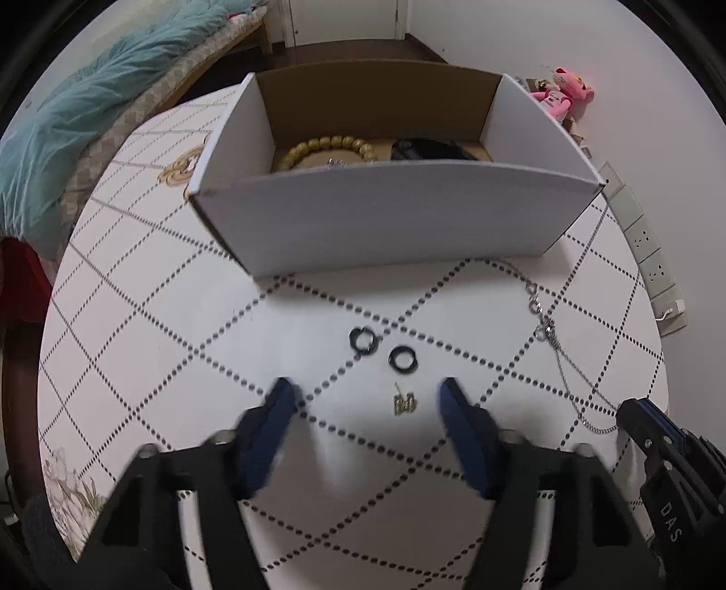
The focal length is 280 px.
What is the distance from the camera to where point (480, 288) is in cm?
14.6

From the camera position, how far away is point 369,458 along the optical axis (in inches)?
4.55

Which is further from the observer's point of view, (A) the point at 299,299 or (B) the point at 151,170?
(B) the point at 151,170

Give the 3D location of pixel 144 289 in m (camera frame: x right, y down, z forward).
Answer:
(-0.151, -0.013, 0.146)

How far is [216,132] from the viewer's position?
0.311ft

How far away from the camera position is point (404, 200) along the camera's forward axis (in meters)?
0.101

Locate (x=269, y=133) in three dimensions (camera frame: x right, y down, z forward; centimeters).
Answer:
(-6.9, -12.7, 16.5)

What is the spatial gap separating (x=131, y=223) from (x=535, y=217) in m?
0.293

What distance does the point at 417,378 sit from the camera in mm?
129

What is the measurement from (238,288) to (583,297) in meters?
0.218

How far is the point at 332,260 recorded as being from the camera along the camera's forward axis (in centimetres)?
13.9

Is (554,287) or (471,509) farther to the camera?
(554,287)

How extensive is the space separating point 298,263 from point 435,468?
0.399 ft

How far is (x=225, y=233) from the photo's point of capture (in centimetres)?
10.6

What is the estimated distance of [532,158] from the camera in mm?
137

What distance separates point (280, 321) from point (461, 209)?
0.103 m
